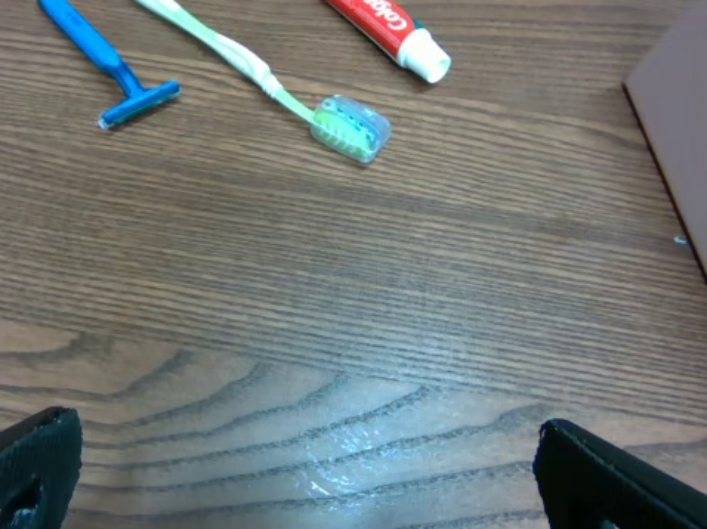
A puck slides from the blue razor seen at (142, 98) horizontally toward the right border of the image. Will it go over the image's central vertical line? yes
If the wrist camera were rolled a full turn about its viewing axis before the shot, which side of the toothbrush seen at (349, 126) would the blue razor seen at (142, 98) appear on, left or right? left
